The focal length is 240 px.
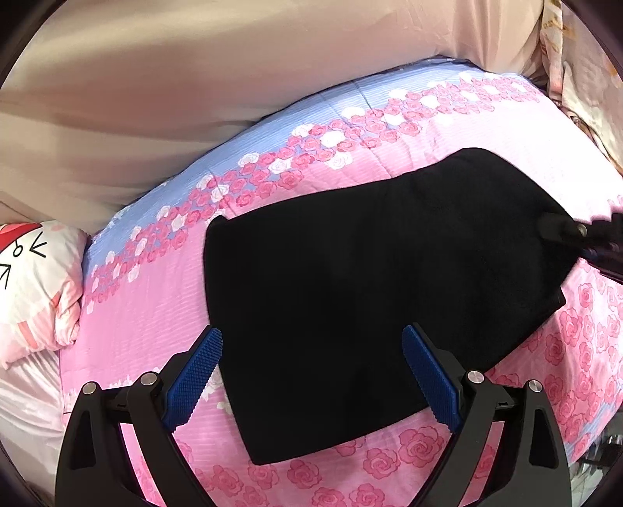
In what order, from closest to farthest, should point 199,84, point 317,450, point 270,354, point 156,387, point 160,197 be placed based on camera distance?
point 156,387 < point 317,450 < point 270,354 < point 199,84 < point 160,197

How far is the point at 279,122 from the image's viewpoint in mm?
405

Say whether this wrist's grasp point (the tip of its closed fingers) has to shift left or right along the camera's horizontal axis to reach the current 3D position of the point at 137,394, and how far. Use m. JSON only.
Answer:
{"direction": "left", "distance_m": 0.058}

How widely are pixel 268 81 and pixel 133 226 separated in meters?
0.413

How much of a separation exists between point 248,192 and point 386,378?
12.05 inches

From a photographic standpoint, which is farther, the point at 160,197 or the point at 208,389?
the point at 160,197

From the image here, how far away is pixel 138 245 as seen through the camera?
1.263 feet

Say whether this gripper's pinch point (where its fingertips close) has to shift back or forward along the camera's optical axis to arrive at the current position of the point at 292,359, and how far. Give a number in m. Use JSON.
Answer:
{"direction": "forward", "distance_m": 0.073}

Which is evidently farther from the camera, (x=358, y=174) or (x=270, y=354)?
(x=358, y=174)

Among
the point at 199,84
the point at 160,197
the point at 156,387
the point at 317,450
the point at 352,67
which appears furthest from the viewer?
the point at 160,197

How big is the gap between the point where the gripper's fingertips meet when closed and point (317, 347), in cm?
8.4

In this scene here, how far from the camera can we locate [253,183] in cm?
35.0

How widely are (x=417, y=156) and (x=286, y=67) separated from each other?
257mm

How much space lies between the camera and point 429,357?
81 millimetres

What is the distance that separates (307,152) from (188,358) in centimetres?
33.9

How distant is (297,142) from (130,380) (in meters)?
0.466

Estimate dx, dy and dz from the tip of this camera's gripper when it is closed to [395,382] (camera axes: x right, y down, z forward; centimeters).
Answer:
(6.6, 6.1, 3.6)

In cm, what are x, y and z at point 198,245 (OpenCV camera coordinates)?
(-16.8, -2.4, 32.4)

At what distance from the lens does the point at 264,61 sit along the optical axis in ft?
0.900

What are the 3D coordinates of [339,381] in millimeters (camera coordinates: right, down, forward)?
(22, 99, 179)

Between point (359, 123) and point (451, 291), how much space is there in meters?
0.304

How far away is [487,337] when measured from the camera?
15.3 cm

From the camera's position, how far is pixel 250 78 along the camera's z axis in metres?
0.301

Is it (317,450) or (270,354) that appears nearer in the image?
(317,450)

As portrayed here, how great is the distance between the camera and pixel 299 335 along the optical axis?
0.215 metres

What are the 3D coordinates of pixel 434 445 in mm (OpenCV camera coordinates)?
(103, 156, 139)

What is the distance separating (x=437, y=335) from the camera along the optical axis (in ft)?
0.552
